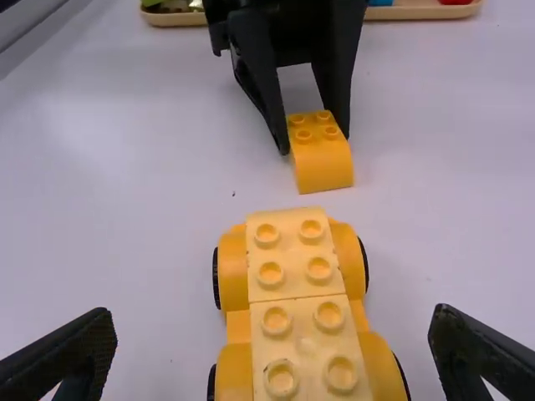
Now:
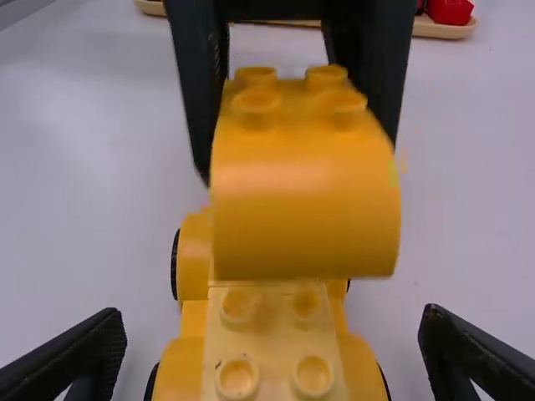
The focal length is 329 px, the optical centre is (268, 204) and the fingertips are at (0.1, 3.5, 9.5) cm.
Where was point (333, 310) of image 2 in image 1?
[355, 313]
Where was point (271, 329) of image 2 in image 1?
[304, 337]
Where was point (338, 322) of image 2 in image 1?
[359, 323]
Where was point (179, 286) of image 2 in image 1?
[222, 300]
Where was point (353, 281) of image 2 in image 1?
[370, 281]
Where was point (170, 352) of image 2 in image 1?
[223, 357]
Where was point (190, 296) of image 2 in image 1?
[232, 308]
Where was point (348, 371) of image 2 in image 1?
[369, 366]
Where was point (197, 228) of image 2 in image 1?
[232, 247]
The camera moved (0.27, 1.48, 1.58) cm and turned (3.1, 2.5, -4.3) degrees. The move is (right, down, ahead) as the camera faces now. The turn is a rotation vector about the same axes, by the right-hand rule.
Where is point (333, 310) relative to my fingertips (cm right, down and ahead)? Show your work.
Same point in image 1: (355, 313)
Lens distortion: small
Without the rotation = (355, 313) rotated by (-3.1, -2.5, 4.3) degrees = (332, 338)
Shift in y = 338 - 310 = 28 px
Pixels from centre = 338 - 204 = 134 px
Depth = (focal length × move down - pixels from centre × move ahead) / shift = (329 × 1.48 - 134 × 1.58) / 28 = (486.92 - 211.72) / 28 = 275.2 / 28 = 9.8 cm
Right of the camera = (x - centre x) × depth / focal length = (333 - 268) × 9.8 / 329 = 1.9 cm
Down from the camera = (y - centre y) × depth / focal length = (310 - 204) × 9.8 / 329 = 3.2 cm
Offset = (right, down, depth) - fingertips = (1.9, 3.2, 9.8) - (0.1, 3.5, 9.5) = (1.8, -0.3, 0.3) cm
If I closed now, would that point be between the fingertips? yes
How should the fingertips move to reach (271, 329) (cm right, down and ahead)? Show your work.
Same point in image 1: (304, 337)
Lens distortion: small
Without the rotation = (304, 337) rotated by (-3.1, -2.5, 4.3) degrees = (279, 360)
Shift in y = 360 - 329 = 31 px
Pixels from centre = 360 - 204 = 156 px
Depth = (focal length × move down - pixels from centre × move ahead) / shift = (329 × 1.48 - 156 × 1.58) / 31 = (486.92 - 246.48) / 31 = 240.44 / 31 = 7.8 cm
Right of the camera = (x - centre x) × depth / focal length = (271 - 268) × 7.8 / 329 = 0.1 cm
Down from the camera = (y - centre y) × depth / focal length = (329 - 204) × 7.8 / 329 = 3.0 cm
Offset = (right, down, depth) - fingertips = (0.1, 3.0, 7.8) - (0.1, 3.5, 9.5) = (0.0, -0.5, -1.7) cm
If I closed now, would that point be between the fingertips? maybe
